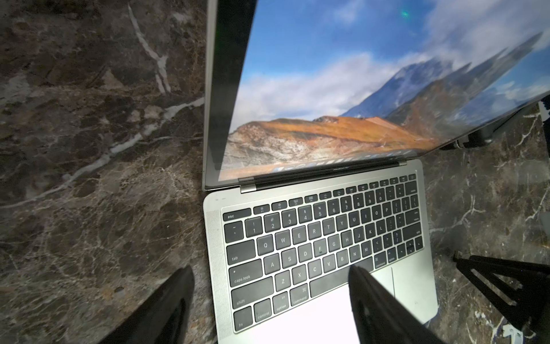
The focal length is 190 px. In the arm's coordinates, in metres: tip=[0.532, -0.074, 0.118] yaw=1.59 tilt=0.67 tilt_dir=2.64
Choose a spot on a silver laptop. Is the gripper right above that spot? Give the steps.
Silver laptop: pixel (325, 115)
Going straight down, the gripper lands at: (235, 235)
Gap right in the picture ≈ 0.032 m
Gap up in the picture ≈ 0.079 m
Picture right, in the arm's axes = (cos(yaw), sin(yaw)) = (cos(1.59), sin(1.59)) = (-0.019, 1.000)
Picture up, in the arm's axes = (-sin(yaw), cos(yaw)) = (-1.000, -0.019)
Move = gap right * picture right + gap up * picture up = 0.032 * (-0.019, 1.000) + 0.079 * (-1.000, -0.019) = (-0.080, 0.030) m
New position = tip + move = (0.532, -0.074) + (-0.080, 0.030) = (0.452, -0.044) m
Distance to move = sqrt((-0.080)^2 + 0.030^2) = 0.085 m
Lined up (within 0.02 m)? 0.085 >= 0.02, so no
